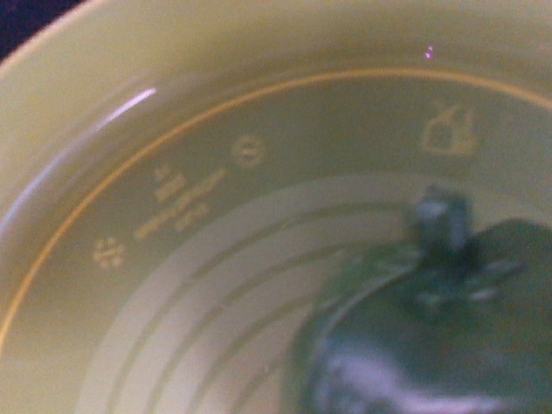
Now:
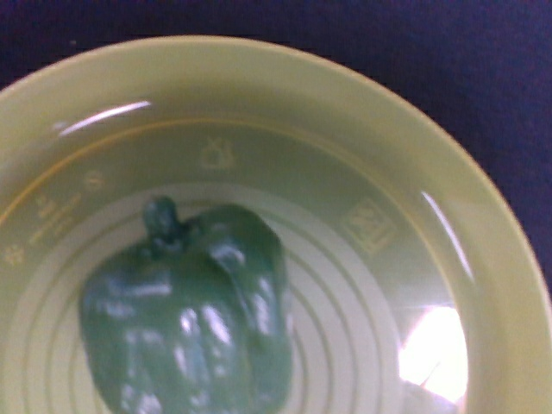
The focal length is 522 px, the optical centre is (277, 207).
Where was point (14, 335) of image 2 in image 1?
[92, 381]
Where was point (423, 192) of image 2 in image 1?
out of view
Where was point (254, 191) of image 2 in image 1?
[504, 198]
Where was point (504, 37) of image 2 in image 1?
out of view
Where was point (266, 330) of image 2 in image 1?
out of view
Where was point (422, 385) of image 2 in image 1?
out of view
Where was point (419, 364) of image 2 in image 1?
out of view
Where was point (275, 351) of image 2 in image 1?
out of view
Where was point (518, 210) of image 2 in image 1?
out of view
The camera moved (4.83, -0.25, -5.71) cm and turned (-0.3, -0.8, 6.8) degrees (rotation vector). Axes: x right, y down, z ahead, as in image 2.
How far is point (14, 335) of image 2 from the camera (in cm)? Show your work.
In image 1: (92, 381)
Lens distortion: small
Without the rotation = (92, 381) rotated by (0.3, 0.8, -6.8) degrees = (122, 397)
Parallax in x = 122 - 14 = 108 px
Pixels from centre = 122 - 277 = -155 px
Depth = (focal length × move right - pixels from centre × move ahead) / parallax = (522 × 4.83 - (-155) × (-5.71)) / 108 = (2521.26 - 885.05) / 108 = 1636.21 / 108 = 15.2 cm
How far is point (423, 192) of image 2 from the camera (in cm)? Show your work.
In image 1: out of view, so can't triangulate
Estimated depth ≈ 14.5 cm
